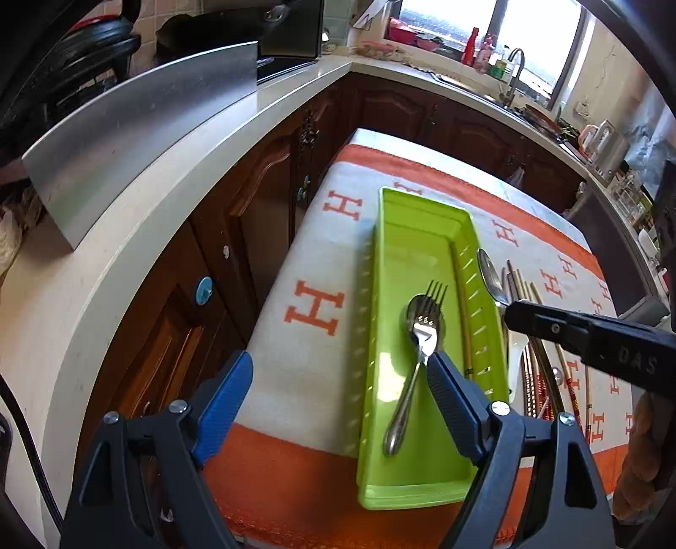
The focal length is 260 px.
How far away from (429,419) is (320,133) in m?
0.715

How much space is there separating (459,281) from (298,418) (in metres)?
0.219

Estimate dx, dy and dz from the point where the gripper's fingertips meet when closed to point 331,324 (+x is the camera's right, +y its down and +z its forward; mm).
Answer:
(-4, -2, 96)

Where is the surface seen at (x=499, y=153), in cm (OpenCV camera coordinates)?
(63.1, -51.5, 76.1)

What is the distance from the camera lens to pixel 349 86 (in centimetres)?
71.2

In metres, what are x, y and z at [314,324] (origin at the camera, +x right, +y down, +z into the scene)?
(-0.019, 0.033, 0.224)

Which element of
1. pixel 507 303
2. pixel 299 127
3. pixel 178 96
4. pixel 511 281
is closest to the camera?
pixel 507 303

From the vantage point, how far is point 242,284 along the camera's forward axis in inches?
16.79

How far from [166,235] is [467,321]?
0.287 m

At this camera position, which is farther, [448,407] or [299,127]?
[299,127]

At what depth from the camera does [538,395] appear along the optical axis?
205 millimetres

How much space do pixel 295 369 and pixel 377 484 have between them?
11.6 cm

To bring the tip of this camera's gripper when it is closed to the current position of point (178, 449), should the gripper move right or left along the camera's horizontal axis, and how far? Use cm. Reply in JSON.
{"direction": "left", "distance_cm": 4.3}

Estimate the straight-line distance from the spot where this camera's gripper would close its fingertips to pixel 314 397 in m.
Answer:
0.080

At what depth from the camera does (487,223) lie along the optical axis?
1.162 feet

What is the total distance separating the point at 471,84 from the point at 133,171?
150.4 centimetres

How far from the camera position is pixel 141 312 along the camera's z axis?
0.184m

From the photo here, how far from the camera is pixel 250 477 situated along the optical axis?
0.145 metres

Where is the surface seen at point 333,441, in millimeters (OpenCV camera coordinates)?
(-2, 117, 171)

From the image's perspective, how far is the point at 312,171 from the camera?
66.7 cm

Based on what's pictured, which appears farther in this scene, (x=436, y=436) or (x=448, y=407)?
(x=436, y=436)

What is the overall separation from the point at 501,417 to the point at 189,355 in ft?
1.119

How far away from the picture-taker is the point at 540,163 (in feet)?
2.350

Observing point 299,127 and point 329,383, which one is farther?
point 299,127

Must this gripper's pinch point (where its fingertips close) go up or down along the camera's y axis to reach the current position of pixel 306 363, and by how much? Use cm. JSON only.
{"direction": "down", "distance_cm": 2.8}

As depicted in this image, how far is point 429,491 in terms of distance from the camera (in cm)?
14.2

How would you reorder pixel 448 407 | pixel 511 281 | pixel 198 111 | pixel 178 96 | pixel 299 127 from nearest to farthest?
pixel 448 407
pixel 178 96
pixel 198 111
pixel 511 281
pixel 299 127
